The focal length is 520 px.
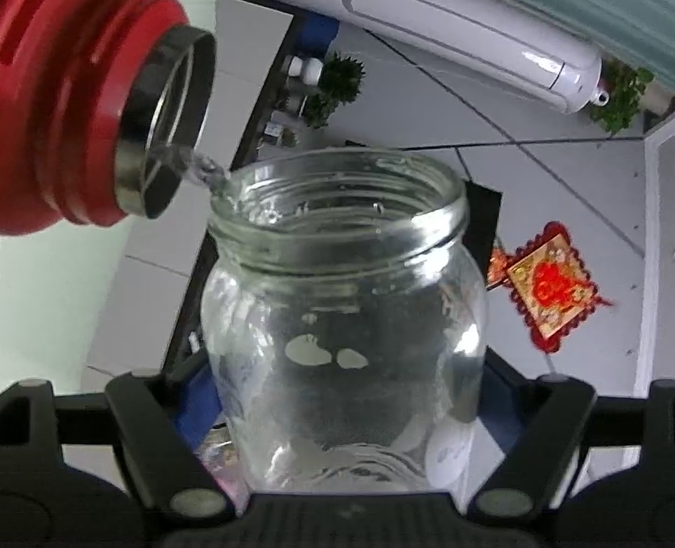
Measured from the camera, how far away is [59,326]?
0.338m

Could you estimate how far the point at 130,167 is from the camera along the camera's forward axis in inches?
4.05

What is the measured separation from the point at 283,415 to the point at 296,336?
0.018m

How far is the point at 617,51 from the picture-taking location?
6.490 ft

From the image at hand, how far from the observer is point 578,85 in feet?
6.517

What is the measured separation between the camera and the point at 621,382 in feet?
6.666

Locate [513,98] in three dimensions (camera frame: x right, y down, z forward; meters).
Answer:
(0.827, -0.814, 2.256)

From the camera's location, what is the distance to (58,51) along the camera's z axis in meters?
0.088

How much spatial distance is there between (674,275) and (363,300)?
98.17 inches

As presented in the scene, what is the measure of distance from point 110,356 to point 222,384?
57.00 inches

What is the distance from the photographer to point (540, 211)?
7.072 feet

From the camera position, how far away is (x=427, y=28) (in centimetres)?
191.7

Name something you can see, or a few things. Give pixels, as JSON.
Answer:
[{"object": "clear glass jar", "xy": [343, 327]}]

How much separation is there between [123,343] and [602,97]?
7.053 ft

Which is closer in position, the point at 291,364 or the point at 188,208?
the point at 291,364

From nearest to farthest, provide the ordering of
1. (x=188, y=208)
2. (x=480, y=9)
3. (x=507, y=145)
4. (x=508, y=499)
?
(x=508, y=499), (x=188, y=208), (x=480, y=9), (x=507, y=145)

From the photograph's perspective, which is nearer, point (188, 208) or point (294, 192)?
point (294, 192)

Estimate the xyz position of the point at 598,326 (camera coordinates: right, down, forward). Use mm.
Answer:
(1130, 246, 2071)
